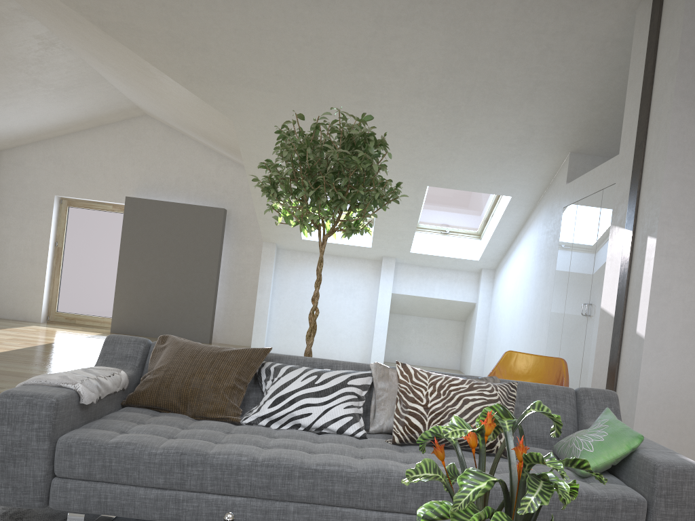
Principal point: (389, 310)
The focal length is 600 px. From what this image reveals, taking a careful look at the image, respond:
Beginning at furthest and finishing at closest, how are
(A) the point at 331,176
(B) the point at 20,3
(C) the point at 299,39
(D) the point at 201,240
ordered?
(D) the point at 201,240 > (B) the point at 20,3 > (C) the point at 299,39 > (A) the point at 331,176

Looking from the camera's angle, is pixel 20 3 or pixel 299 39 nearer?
pixel 299 39

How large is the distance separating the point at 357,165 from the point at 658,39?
8.97 feet

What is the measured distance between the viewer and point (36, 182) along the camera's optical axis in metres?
10.1

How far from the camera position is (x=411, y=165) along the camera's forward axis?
23.0 feet

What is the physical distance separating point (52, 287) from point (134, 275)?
65.3 inches

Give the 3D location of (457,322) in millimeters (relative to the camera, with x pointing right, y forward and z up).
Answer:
(1184, 10400, -209)

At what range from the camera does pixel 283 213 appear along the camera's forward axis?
322 cm

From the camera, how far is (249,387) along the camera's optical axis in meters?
2.82

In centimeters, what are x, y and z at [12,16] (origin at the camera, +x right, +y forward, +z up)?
(-409, 655, 320)

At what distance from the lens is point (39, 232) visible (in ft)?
33.1

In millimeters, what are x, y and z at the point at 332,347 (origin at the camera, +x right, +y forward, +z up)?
(-885, 9472, -585)

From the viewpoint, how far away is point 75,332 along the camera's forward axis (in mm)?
9212

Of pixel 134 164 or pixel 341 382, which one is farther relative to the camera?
pixel 134 164

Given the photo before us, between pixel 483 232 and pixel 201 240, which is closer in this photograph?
pixel 483 232

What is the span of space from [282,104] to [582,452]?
16.5 feet

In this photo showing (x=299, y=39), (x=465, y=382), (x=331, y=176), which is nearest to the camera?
(x=465, y=382)

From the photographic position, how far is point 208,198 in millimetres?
10193

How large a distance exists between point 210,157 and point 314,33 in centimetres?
544

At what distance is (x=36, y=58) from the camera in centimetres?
752

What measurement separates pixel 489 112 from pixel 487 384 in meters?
4.15

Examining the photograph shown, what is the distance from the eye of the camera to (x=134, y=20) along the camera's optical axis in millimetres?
5350

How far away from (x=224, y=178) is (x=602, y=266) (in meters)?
7.05
